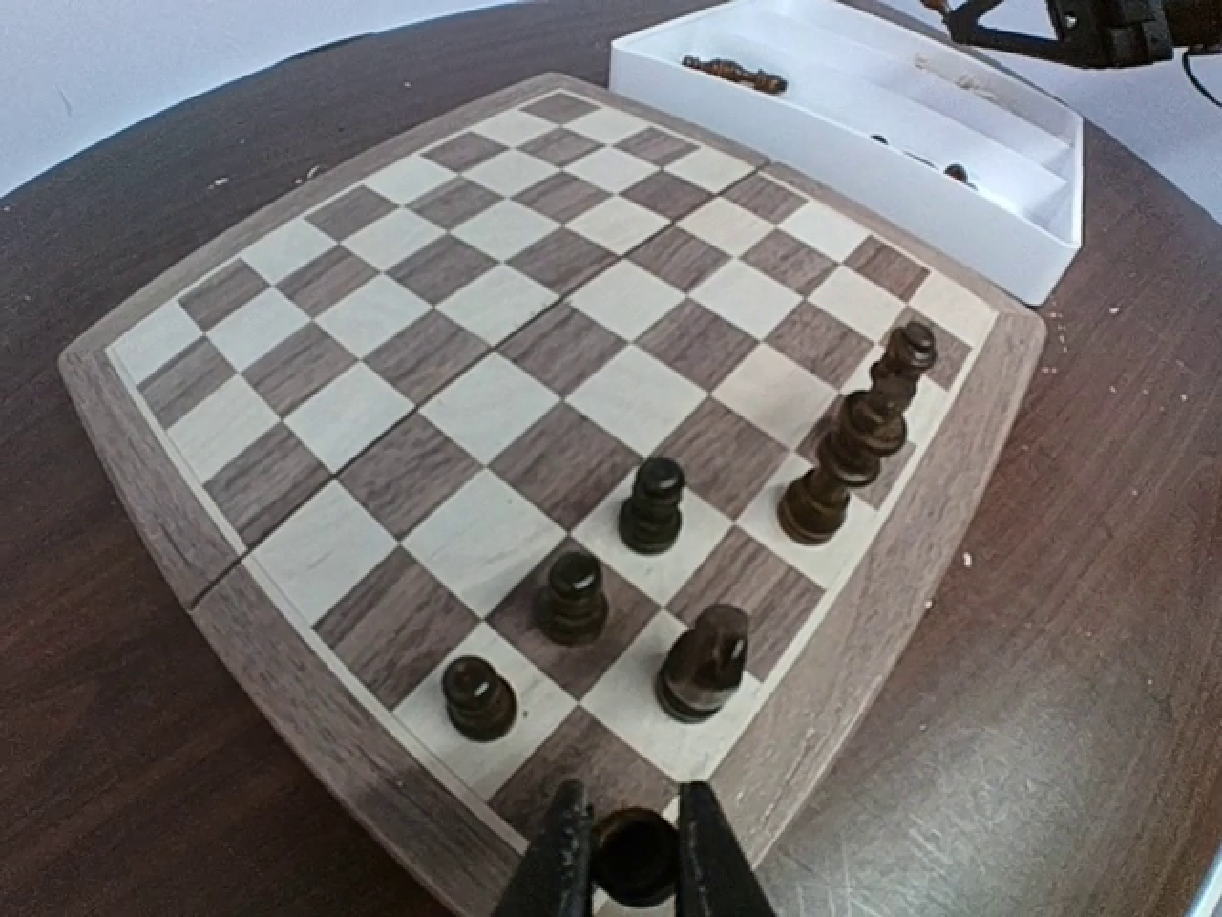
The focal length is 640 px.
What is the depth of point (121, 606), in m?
0.159
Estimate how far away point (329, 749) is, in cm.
12.5
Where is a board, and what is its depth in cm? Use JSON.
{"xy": [396, 392], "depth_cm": 17.9}
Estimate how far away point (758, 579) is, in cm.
15.7
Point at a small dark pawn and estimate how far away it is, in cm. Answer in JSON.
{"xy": [652, 520], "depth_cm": 14.9}
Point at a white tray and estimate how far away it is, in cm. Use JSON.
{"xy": [919, 86], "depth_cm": 37.2}
